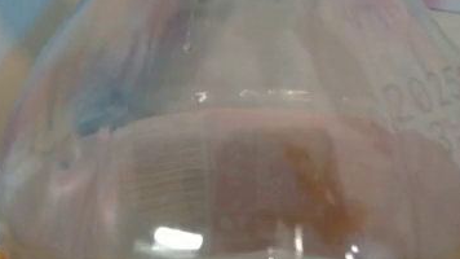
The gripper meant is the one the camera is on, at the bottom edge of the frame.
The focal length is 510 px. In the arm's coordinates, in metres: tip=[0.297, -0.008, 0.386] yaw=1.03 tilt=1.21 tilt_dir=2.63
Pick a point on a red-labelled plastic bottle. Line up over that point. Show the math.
Red-labelled plastic bottle: at (255, 171)
Where the gripper would land: (259, 252)
Offset right in the picture ≈ 0.004 m
Offset up in the picture ≈ -0.008 m (measured parallel to the ground, though from here the point appears above the landing spot)
Picture right, in the arm's axes = (cos(yaw), sin(yaw)) = (cos(1.03), sin(1.03)) = (0.515, 0.857)
Picture up, in the arm's axes = (-sin(yaw), cos(yaw)) = (-0.857, 0.515)
Move = offset right × picture right + offset up × picture up = 0.004 × (0.515, 0.857) + (-0.008) × (-0.857, 0.515) = (0.009, -0.001) m
Goal = tip + move = (0.297, -0.008) + (0.009, -0.001) = (0.306, -0.009) m
Length of the move = √(0.009² + (-0.001)²) = 0.009 m
Lined up before the move (within 0.02 m)? 0.009 < 0.02, so yes
